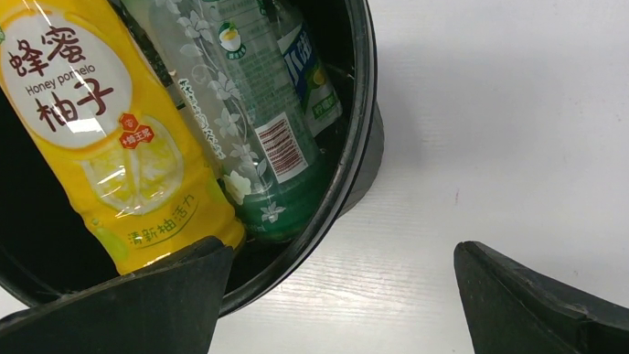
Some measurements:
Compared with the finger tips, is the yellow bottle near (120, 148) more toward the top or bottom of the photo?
Top.
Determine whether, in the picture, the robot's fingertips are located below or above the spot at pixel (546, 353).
Above.
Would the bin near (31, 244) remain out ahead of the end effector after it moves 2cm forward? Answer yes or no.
Yes.
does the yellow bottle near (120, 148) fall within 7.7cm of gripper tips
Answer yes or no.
No.
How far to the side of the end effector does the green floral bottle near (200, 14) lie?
Left 6.2cm.
